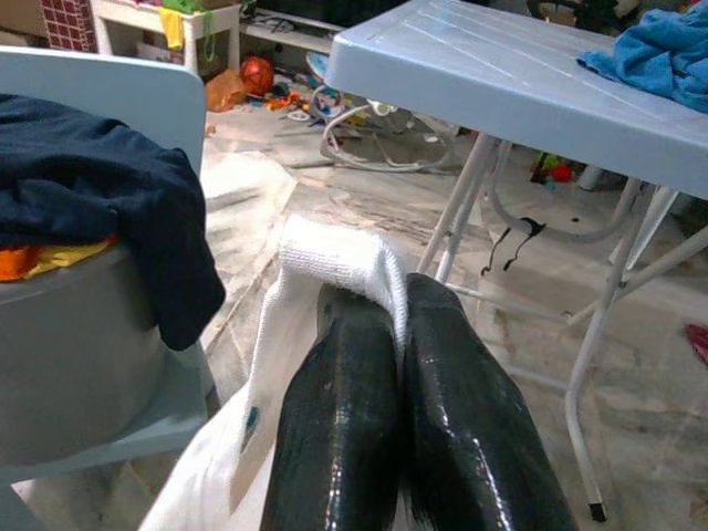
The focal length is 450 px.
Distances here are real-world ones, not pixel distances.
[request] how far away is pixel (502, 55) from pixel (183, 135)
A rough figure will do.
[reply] 43 centimeters
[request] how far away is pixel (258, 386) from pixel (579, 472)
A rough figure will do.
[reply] 106 centimeters
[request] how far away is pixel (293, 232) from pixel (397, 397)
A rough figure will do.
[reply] 4 centimeters
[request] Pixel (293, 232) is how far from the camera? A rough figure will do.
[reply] 9 centimeters
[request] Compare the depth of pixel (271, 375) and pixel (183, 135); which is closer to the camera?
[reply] pixel (271, 375)
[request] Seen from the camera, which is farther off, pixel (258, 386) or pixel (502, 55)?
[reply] pixel (502, 55)
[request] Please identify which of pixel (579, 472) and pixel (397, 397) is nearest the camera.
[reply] pixel (397, 397)
